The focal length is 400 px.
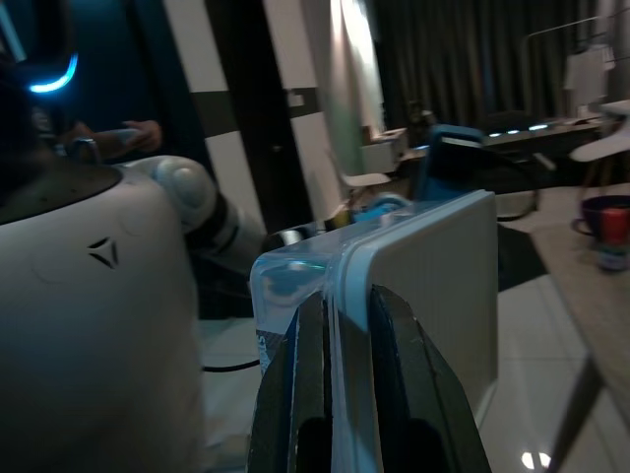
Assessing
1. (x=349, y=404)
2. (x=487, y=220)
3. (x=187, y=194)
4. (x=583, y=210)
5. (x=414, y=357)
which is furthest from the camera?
(x=583, y=210)

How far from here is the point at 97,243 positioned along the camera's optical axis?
0.233 metres

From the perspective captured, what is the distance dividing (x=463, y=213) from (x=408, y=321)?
0.389 ft

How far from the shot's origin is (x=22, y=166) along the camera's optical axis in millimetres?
219

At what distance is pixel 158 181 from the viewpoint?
1.088ft

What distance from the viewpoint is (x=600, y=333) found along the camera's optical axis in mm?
533

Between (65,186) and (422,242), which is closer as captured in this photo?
(422,242)

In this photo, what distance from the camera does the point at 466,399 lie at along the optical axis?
7.1cm

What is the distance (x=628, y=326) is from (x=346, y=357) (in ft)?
2.000

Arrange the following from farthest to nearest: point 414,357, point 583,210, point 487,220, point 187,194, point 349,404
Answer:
point 583,210, point 187,194, point 487,220, point 349,404, point 414,357

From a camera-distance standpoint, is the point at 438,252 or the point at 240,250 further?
the point at 240,250

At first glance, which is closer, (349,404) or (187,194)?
(349,404)

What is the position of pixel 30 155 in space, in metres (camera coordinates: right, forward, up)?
(-0.160, 0.225, 0.041)

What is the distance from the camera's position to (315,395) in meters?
0.070

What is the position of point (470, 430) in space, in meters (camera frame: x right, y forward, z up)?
(0.026, 0.065, -0.033)

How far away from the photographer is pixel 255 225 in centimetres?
47.0

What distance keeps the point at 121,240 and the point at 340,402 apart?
0.195 meters

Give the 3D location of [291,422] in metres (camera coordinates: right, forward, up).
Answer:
(-0.004, 0.065, -0.032)

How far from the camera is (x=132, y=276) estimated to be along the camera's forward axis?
0.827ft

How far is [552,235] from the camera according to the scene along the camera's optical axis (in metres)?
0.881

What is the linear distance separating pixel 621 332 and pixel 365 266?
1.927 feet

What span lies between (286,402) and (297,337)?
1.6 cm

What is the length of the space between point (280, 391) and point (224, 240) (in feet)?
1.181
